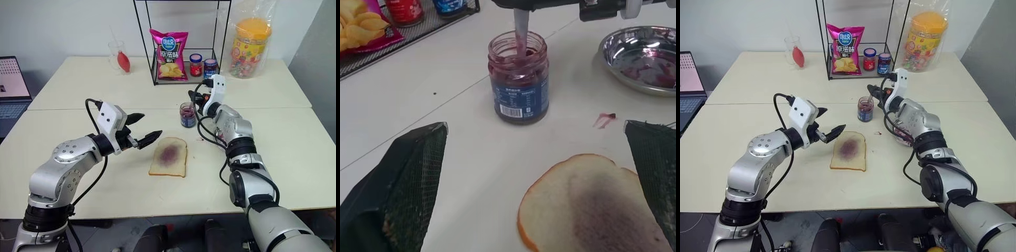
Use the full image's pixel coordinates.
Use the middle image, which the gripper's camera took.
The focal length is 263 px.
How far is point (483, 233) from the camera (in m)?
0.197
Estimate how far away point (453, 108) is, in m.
0.304
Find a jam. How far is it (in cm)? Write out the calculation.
Location: (520, 63)
Edges: (490, 77), (548, 77)
Size in the image = 548 − 490 = 58 px
Actual size ≈ 5.4 cm
Depth = focal length × actual size / size in the image = 263 × 5.4 / 58 = 24.5 cm
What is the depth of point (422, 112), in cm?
30.3
